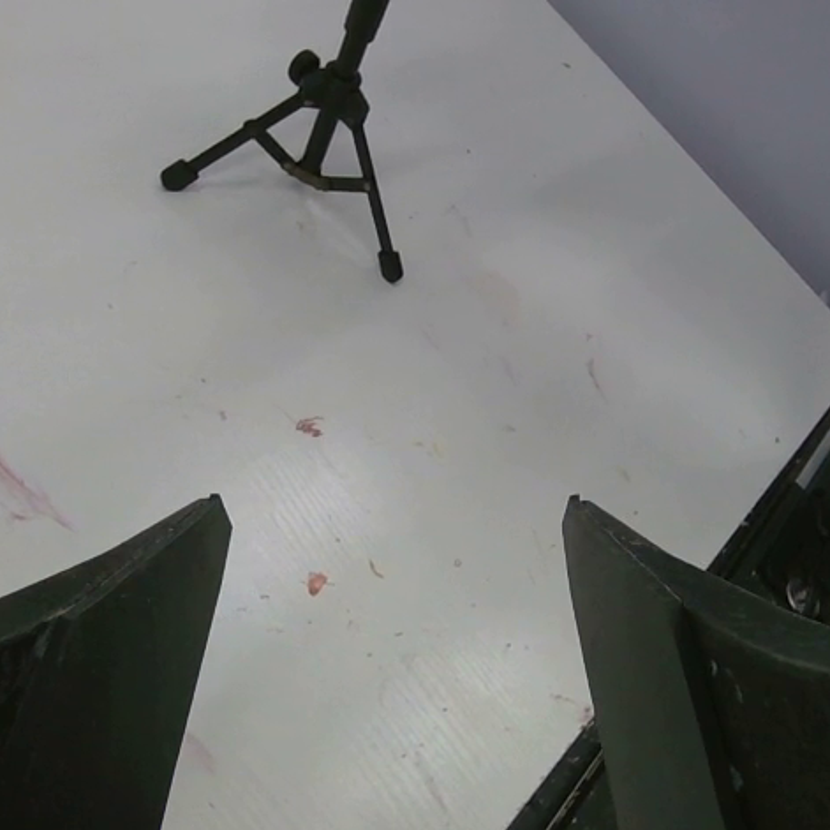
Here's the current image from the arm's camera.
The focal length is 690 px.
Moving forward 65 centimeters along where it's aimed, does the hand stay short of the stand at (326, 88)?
no
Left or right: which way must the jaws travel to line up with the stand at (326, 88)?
Left.
